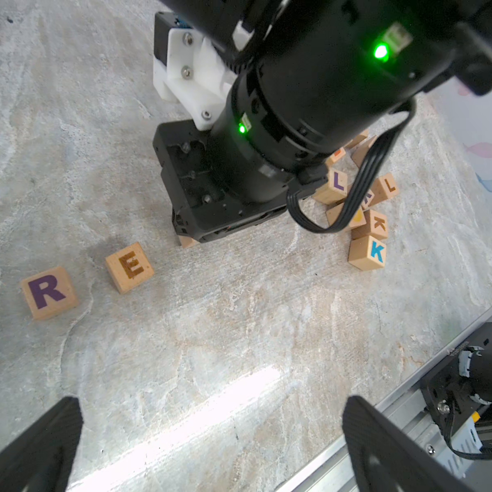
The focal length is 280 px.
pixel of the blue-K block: (367,253)
